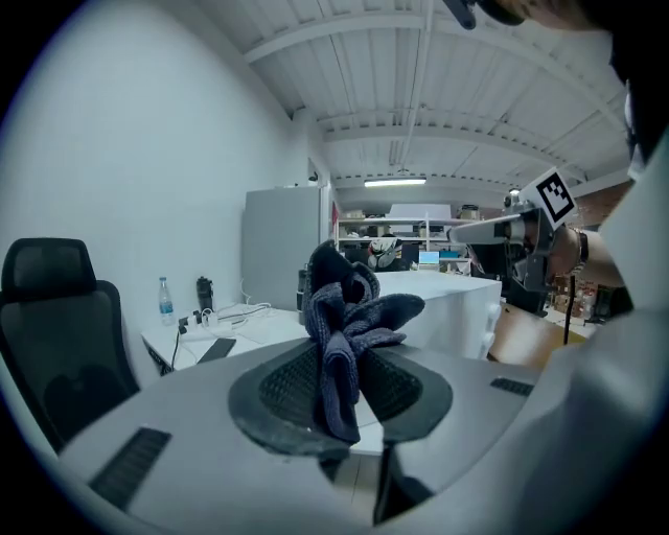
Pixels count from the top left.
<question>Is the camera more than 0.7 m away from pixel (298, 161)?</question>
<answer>yep</answer>
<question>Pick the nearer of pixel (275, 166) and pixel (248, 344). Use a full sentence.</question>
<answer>Of pixel (275, 166) and pixel (248, 344), the camera is closer to pixel (248, 344).</answer>
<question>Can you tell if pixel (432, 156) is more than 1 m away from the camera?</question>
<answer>yep</answer>
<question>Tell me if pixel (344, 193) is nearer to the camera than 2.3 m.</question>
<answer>nope</answer>
